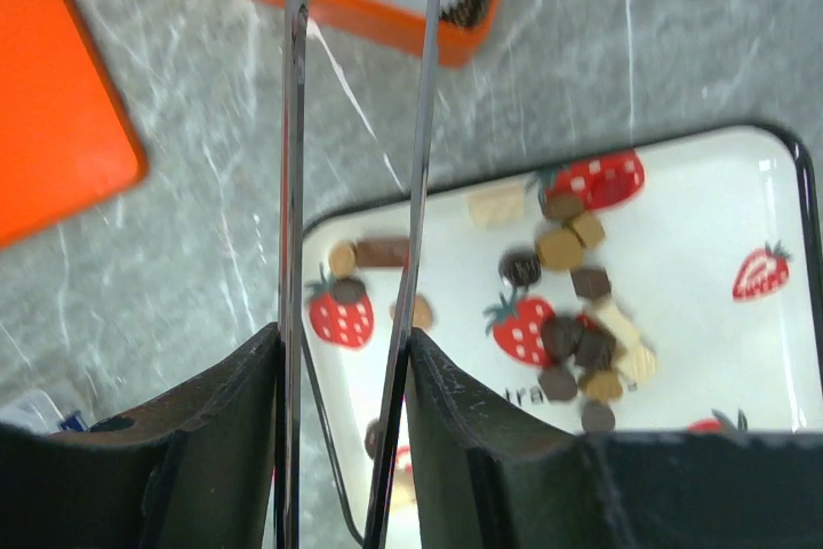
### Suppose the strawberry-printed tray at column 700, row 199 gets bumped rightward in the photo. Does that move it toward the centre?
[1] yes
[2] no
2

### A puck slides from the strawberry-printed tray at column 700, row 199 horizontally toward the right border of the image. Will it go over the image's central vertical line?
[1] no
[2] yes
1

